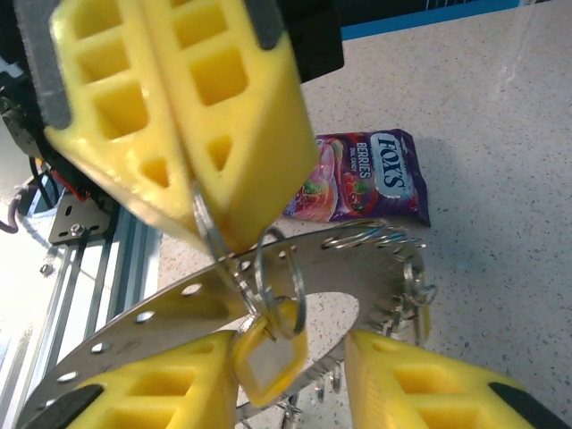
How much does the wrist need to advance for the fingertips to be even with the purple candy packet?
[A] 26.7 cm [B] 13.7 cm [C] 7.1 cm [D] 3.6 cm
Answer: [A] 26.7 cm
whats the distance gripper tips -> the yellow-tagged key at (266, 362)
Answer: 0.9 cm
Exercise: find the lateral displacement from the fingertips to the purple candy packet.
[A] 7.7 cm to the left [B] 7.7 cm to the right
Answer: [B] 7.7 cm to the right
